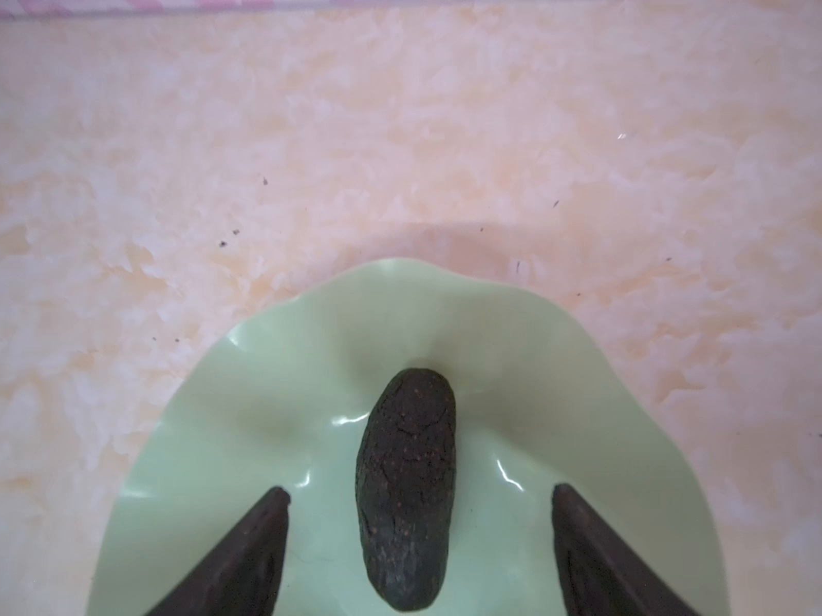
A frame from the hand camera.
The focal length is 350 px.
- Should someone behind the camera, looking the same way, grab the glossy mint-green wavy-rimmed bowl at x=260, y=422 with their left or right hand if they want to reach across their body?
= right
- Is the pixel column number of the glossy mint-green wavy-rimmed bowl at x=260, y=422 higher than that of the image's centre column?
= no
